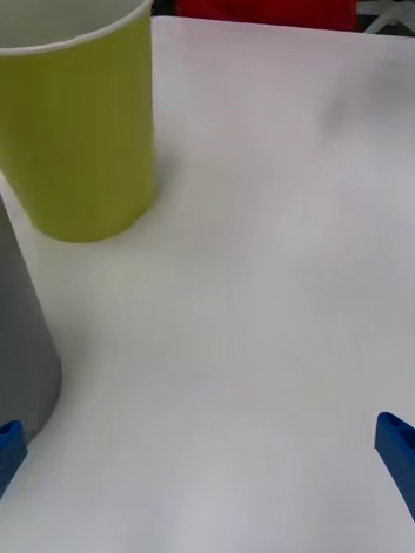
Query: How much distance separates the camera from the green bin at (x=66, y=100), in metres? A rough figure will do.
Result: About 0.38 metres
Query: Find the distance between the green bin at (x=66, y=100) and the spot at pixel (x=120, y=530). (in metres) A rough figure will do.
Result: About 0.34 metres
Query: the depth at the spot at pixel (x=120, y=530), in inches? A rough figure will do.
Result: About 13 inches
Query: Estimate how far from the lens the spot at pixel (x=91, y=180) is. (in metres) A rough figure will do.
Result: About 0.46 metres
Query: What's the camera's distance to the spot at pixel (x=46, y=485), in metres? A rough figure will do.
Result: About 0.36 metres
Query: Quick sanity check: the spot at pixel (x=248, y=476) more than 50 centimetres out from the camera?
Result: No
